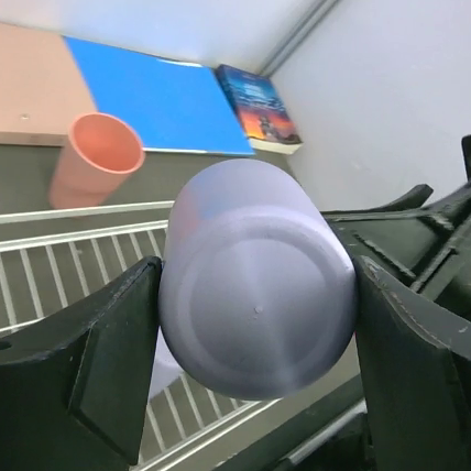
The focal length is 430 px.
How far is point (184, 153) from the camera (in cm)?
75.3
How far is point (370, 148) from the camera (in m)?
0.870
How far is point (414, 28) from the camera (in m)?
0.796
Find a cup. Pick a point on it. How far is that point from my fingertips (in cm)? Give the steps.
Where the fingertips would meet: pixel (257, 267), depth ≈ 14.9 cm
Cup: pixel (102, 150), depth ≈ 54.7 cm
Ahead = object depth − fingertip depth = 54.7 − 14.9 = 39.8 cm
Right of the fingertips ≈ -19.4 cm
Down from the fingertips ≈ -9.8 cm
Distance = √(ahead² + right² + down²) = √(39.8² + (-19.4)² + (-9.8)²) = 45.3 cm
